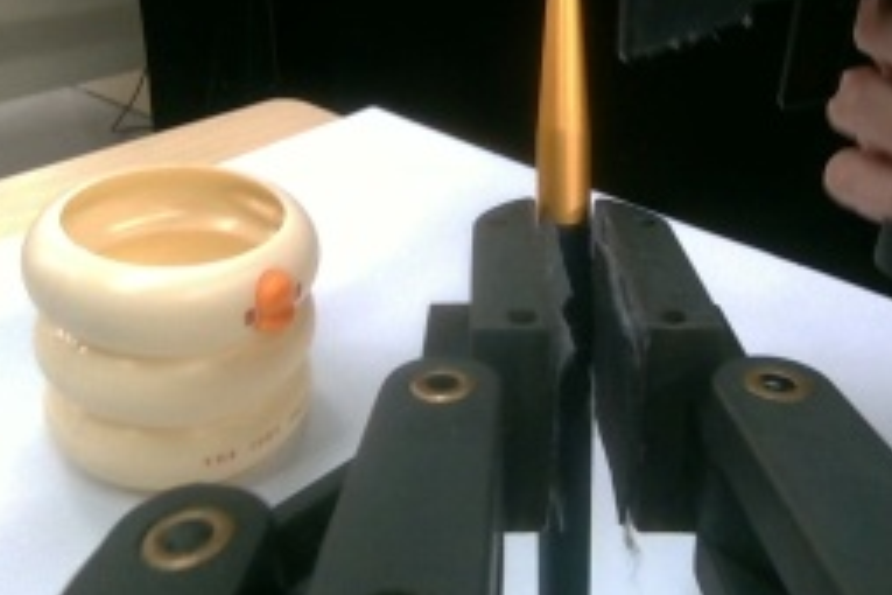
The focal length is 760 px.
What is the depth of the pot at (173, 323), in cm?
26.1
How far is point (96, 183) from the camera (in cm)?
28.4
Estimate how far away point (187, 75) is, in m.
1.422
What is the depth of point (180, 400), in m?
0.260
